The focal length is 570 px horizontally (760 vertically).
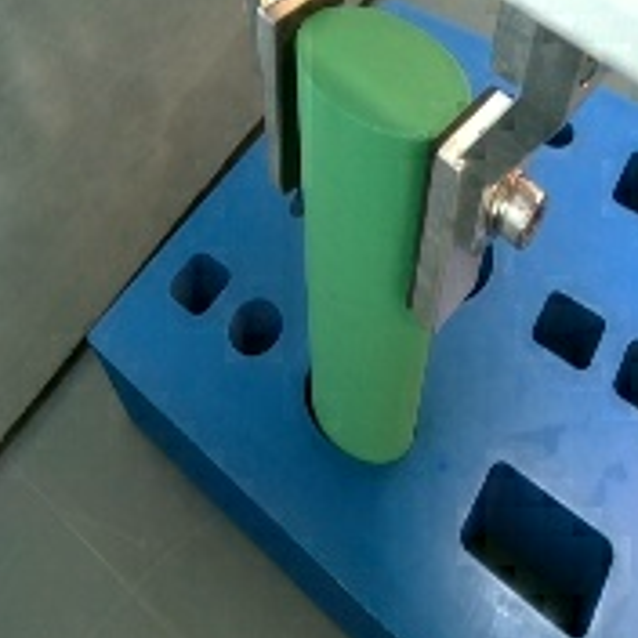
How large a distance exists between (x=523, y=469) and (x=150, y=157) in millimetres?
238

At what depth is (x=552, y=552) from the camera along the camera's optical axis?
208 mm

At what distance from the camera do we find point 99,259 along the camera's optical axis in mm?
308

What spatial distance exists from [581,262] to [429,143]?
0.143m

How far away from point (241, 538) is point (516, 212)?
0.575 ft

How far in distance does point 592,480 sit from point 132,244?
0.246 meters

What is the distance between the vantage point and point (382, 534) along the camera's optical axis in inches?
7.51

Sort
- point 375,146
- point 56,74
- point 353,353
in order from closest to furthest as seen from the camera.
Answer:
point 375,146 → point 353,353 → point 56,74

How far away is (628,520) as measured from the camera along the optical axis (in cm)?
18.4

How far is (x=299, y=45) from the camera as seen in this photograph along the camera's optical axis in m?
0.133

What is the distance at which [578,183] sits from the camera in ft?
0.841

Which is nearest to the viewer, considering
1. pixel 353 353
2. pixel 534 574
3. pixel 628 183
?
pixel 353 353

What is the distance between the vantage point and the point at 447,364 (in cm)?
21.9

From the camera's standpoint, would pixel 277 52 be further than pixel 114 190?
No

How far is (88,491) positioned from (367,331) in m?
0.172

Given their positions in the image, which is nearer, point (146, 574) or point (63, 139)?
point (146, 574)

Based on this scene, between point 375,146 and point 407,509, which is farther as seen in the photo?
point 407,509

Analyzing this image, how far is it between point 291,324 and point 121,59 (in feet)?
0.557

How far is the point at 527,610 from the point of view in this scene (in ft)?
0.572

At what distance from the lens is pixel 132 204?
319 millimetres

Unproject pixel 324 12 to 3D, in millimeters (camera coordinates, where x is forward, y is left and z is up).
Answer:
(137, -1, 55)

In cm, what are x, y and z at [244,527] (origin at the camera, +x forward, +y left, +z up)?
(23.9, 3.1, -6.6)

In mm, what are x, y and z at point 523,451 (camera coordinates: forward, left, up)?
(199, -73, -35)
